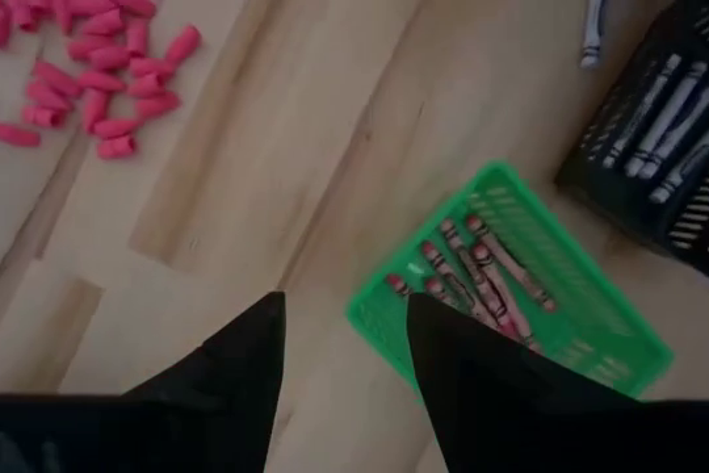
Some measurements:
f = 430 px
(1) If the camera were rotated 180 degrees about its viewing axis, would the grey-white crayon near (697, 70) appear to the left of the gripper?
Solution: yes
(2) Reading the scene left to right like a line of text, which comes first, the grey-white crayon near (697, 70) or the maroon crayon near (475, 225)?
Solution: the maroon crayon
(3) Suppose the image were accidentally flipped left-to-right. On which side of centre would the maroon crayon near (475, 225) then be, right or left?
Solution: left
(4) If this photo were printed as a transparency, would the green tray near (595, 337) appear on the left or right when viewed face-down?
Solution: left
